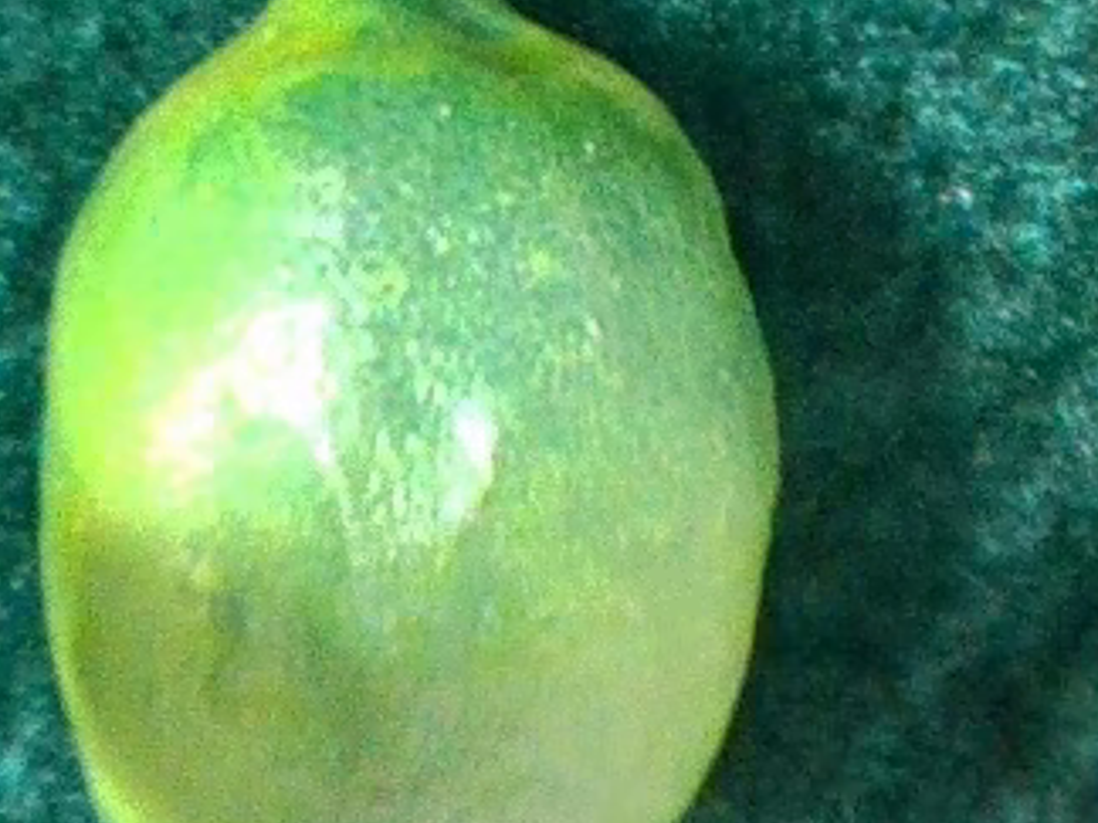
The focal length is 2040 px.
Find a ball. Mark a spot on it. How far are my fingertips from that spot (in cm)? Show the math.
Where the fingertips would meet: pixel (394, 774), depth ≈ 12.0 cm
Ball: pixel (408, 472), depth ≈ 14.6 cm
Forward = object depth - fingertip depth = 14.6 - 12.0 = 2.6 cm
Right of the fingertips ≈ 0.2 cm
Down from the fingertips ≈ -1.5 cm
Distance = sqrt(forward^2 + right^2 + down^2) = sqrt(2.6^2 + 0.2^2 + (-1.5)^2) = 3.0 cm
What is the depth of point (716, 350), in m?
0.15
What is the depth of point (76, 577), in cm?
16.1
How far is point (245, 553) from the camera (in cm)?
14.9
